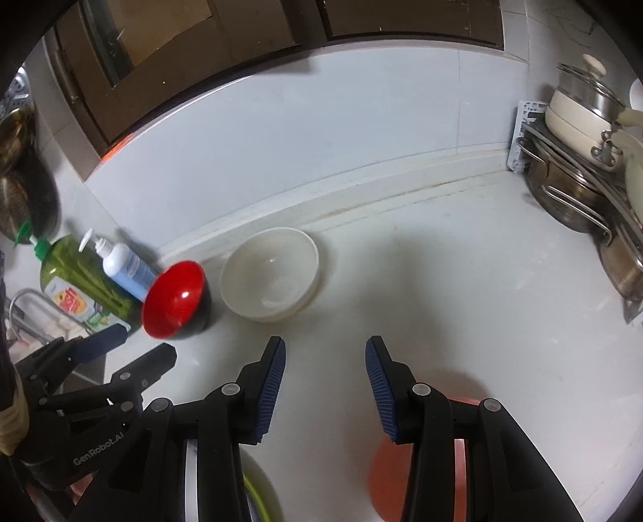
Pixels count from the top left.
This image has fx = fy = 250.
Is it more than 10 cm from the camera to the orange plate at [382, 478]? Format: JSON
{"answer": true}
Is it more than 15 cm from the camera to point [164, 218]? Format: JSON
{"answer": true}
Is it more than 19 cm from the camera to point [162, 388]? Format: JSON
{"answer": true}
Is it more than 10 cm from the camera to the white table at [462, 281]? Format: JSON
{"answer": true}
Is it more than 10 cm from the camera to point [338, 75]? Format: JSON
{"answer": true}
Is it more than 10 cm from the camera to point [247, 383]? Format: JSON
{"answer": false}
